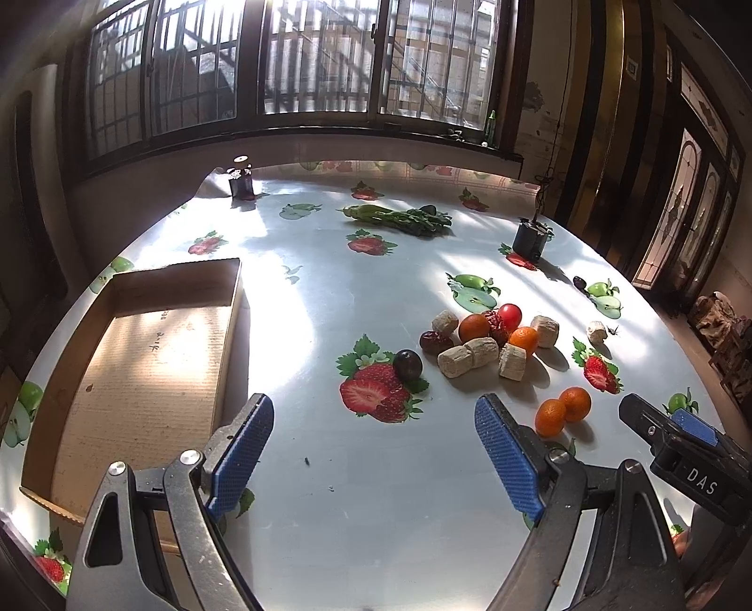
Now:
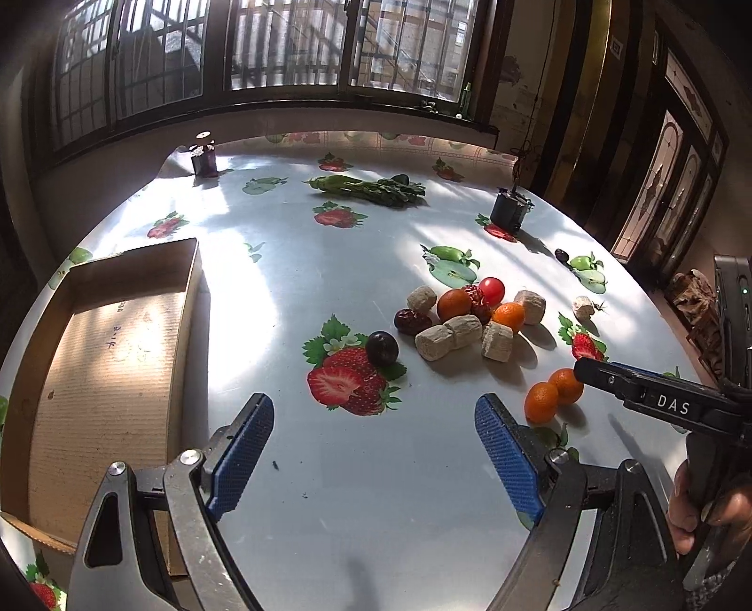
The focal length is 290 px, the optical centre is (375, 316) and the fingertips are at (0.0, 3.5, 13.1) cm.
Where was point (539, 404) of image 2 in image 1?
[547, 419]
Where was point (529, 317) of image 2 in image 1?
[543, 340]
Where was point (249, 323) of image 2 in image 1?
[288, 338]
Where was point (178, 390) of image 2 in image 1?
[221, 393]
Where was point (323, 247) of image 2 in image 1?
[356, 273]
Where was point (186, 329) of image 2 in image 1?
[229, 339]
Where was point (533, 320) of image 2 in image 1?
[547, 344]
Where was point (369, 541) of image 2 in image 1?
[383, 534]
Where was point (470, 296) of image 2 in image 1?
[488, 321]
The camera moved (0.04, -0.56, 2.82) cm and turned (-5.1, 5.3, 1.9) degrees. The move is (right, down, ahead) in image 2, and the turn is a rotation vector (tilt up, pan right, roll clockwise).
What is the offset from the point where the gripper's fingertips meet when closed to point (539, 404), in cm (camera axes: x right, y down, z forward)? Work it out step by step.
Same point in image 1: (547, 419)
Lens distortion: too large to triangulate
Depth by eye ≈ 18.7 cm
Right of the camera ≈ 12.5 cm
Down from the camera ≈ 6.7 cm
Offset = (right, down, depth) − fingertips = (12.5, 6.7, 18.7) − (0.0, 3.5, 13.1) = (12.5, 3.2, 5.6) cm
Would the fingertips close on that exact spot? no
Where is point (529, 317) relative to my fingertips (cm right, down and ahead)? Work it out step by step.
Same point in image 1: (543, 340)
Lens distortion: too large to triangulate
Depth by eye ≈ 26.6 cm
Right of the camera ≈ 15.8 cm
Down from the camera ≈ 0.0 cm
Offset = (right, down, depth) − fingertips = (15.8, 0.0, 26.6) − (0.0, 3.5, 13.1) = (15.8, -3.5, 13.5) cm
Would the fingertips close on that exact spot? no
